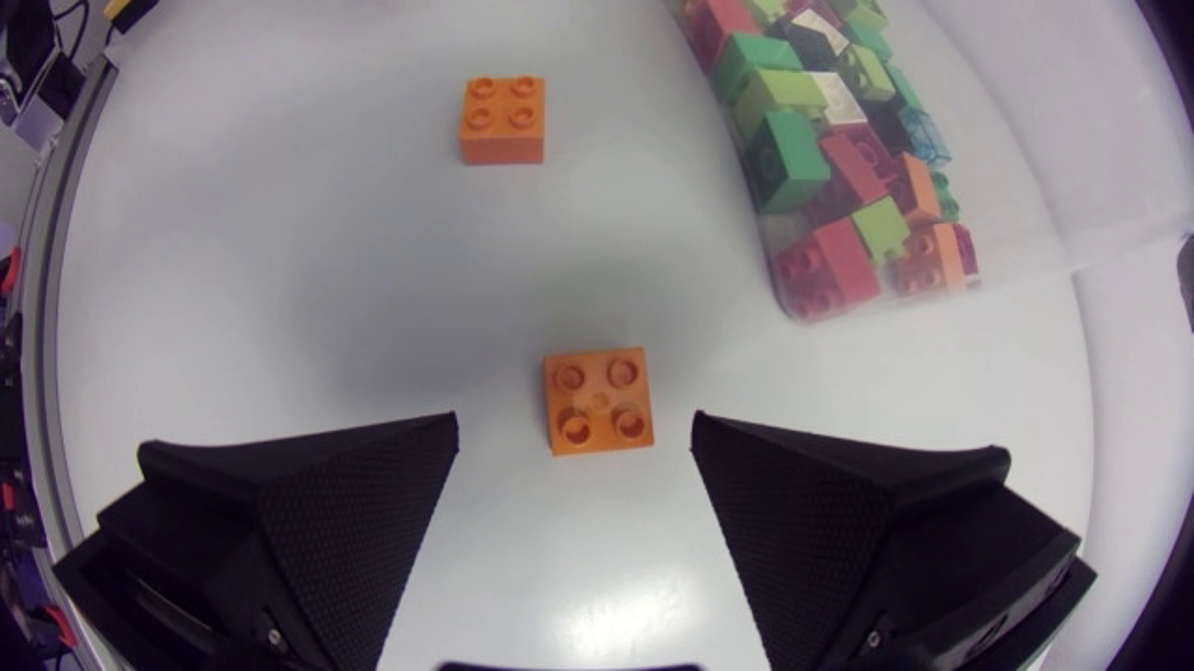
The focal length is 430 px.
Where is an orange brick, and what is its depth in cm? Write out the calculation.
Location: (597, 399)
Edges: (545, 406), (649, 396)
Apparent size = √((649 - 545)² + (406 - 396)²) = 104 px
True size ≈ 3.2 cm
Distance from the camera = focal length × true size / apparent size = 430 × 3.2 / 104 = 13.2 cm
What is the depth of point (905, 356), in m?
0.161
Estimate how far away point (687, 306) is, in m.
0.155
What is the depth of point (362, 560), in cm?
6.2
